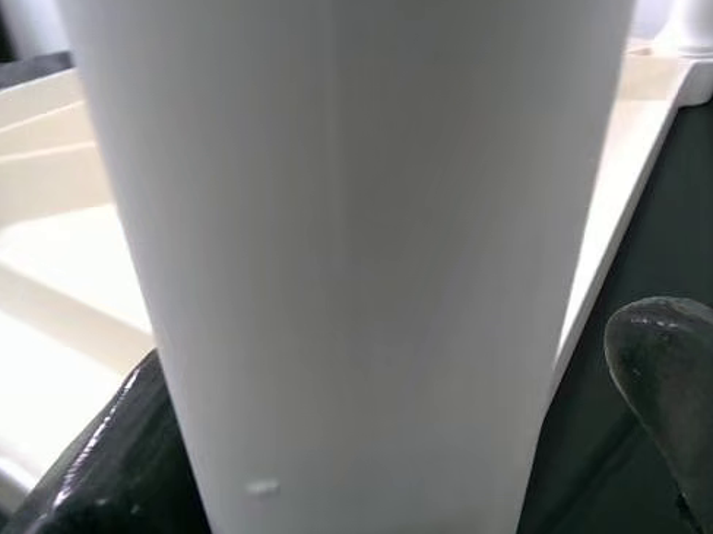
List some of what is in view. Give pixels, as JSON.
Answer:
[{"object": "leg", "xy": [355, 221]}]

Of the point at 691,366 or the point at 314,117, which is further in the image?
the point at 691,366

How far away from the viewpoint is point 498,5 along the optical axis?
0.042m

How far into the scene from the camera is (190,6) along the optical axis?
4.5cm

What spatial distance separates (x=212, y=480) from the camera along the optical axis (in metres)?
0.063

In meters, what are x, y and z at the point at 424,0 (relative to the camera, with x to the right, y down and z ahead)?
(0.005, -0.019, 0.042)

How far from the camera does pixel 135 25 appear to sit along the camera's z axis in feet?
0.155

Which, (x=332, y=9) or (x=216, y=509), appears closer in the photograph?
(x=332, y=9)

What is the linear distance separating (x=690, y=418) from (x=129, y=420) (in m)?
0.067

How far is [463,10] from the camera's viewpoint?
0.137 feet

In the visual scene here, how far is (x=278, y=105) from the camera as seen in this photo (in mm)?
47

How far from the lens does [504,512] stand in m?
0.070

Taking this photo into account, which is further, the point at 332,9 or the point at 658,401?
the point at 658,401

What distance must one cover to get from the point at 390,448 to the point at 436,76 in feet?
0.109

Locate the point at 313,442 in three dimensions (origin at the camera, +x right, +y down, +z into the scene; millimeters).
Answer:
(-4, 16, 56)

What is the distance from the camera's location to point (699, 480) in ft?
0.230

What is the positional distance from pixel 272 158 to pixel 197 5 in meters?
0.012
